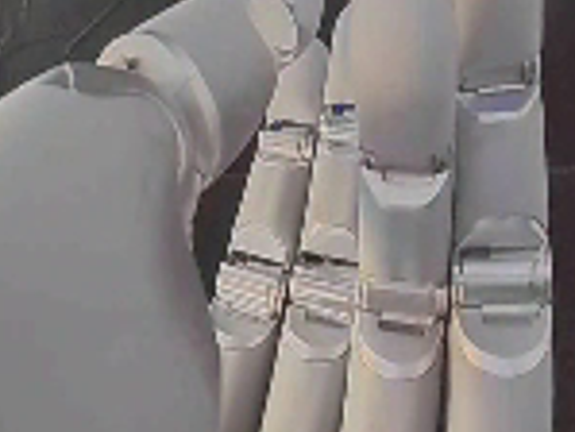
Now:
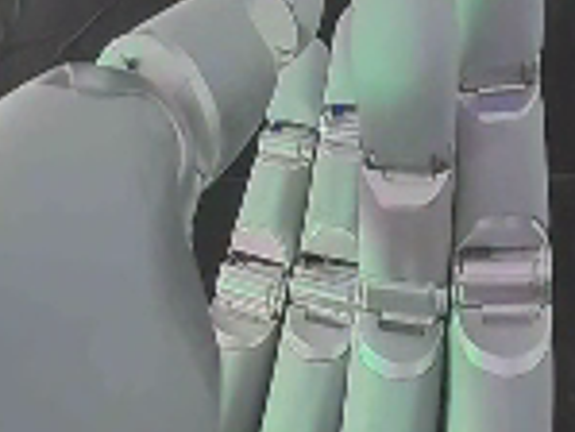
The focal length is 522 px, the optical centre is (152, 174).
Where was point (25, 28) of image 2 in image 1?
[31, 27]
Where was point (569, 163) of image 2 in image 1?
out of view
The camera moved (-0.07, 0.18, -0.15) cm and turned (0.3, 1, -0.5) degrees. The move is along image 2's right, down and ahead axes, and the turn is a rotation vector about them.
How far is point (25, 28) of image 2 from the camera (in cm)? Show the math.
In image 1: (31, 27)
Lens distortion: too large to triangulate
Depth by eye ≈ 118.1 cm
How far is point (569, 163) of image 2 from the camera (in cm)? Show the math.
In image 1: out of view, so can't triangulate
Depth by eye ≈ 65.7 cm
